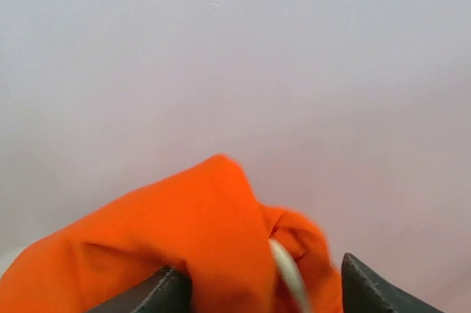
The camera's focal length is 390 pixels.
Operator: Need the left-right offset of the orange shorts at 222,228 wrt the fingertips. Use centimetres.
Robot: left: 1.5
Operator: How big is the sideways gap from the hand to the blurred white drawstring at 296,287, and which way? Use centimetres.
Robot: right: 1.1
